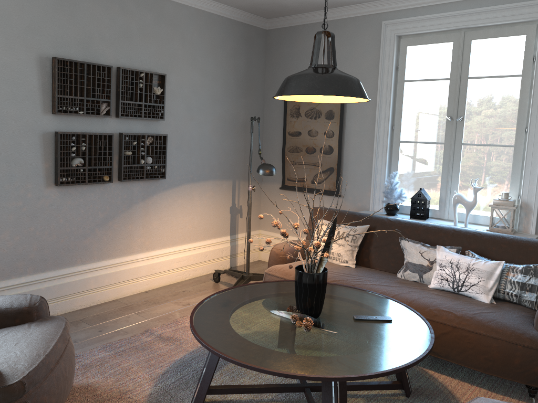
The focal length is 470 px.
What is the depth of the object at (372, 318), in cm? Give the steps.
Edge pixels: (353, 317), (391, 319)
Actual size ~ 21.2 cm
Size in pixels = sqrt((391 - 353)**2 + (319 - 317)**2) = 38 px
Distance from the camera = focal length * actual size / size in pixels = 470 * 21.2 / 38 = 262.2 cm
